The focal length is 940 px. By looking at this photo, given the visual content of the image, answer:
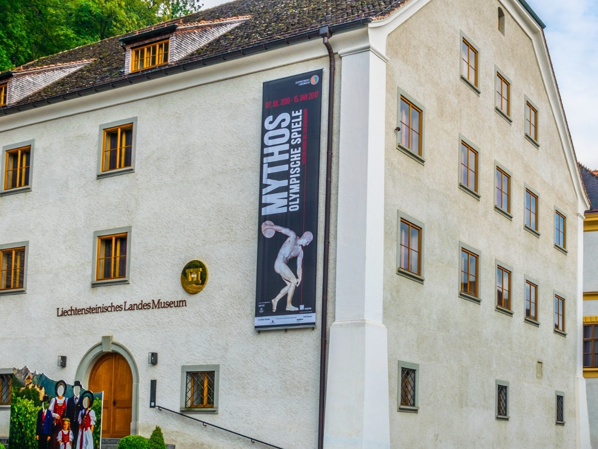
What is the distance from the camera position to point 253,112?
21.8 meters

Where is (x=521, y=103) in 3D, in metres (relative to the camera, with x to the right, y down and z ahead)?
(7.05, -3.81, 29.48)

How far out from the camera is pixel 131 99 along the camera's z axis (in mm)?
24351

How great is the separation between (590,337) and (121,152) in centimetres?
2239

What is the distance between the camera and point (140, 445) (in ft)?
56.8

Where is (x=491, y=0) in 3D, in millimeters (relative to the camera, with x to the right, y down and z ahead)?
(5684, -6606, 27532)

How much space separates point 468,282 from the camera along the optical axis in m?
24.5

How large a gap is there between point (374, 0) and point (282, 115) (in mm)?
3903

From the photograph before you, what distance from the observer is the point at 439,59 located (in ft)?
77.9

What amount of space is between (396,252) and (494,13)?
10.5 m

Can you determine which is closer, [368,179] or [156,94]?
[368,179]

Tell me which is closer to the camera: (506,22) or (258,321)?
(258,321)

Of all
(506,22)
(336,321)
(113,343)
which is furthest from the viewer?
(506,22)

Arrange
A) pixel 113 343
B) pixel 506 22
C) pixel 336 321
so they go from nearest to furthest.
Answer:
1. pixel 336 321
2. pixel 113 343
3. pixel 506 22

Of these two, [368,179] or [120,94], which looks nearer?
[368,179]

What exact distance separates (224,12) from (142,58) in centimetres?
480

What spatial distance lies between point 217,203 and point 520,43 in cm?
1294

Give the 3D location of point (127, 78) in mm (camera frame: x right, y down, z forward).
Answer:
(-4358, -3712, 23919)

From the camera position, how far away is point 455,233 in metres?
23.9

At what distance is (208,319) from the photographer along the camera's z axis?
844 inches

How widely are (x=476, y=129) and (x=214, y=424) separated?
10825 millimetres

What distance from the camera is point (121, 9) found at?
46.1 meters

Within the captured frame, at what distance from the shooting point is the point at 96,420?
17.4 meters
